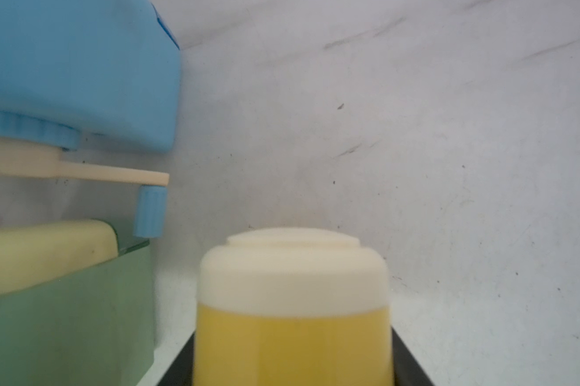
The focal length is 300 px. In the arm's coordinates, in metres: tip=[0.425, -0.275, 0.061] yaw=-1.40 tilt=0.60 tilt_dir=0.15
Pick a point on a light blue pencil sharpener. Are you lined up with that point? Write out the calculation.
Light blue pencil sharpener: pixel (17, 39)
Where the gripper would land, going straight down: (279, 289)
Offset right in the picture ≈ -0.063 m
Offset up in the picture ≈ 0.074 m
Picture right, in the arm's axes = (cos(yaw), sin(yaw)) = (cos(-1.40), sin(-1.40)) = (0.170, -0.985)
Picture up, in the arm's axes = (-sin(yaw), cos(yaw)) = (0.985, 0.170)
Move = offset right · picture right + offset up · picture up = -0.063 · (0.170, -0.985) + 0.074 · (0.985, 0.170) = (0.062, 0.075) m
New position = tip + move = (0.425, -0.275) + (0.062, 0.075) = (0.487, -0.200) m
Distance to move = √(0.062² + 0.075²) = 0.097 m
Lined up (within 0.02 m)? 0.097 ≥ 0.02, so no
